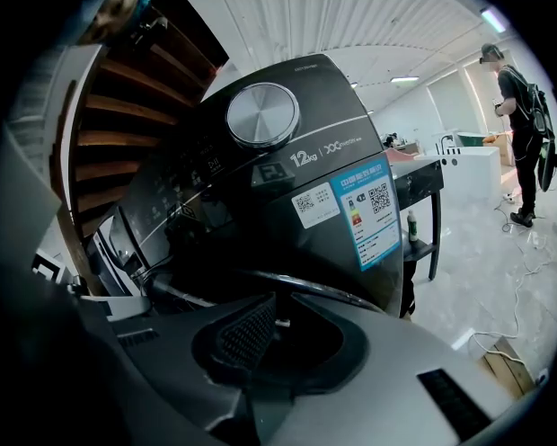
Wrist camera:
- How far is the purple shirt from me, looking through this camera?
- Purple shirt not visible
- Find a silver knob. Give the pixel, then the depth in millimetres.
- 261,113, 95 mm
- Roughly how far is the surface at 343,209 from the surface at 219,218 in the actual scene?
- Roughly 129 mm
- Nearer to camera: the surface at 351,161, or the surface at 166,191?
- The surface at 351,161
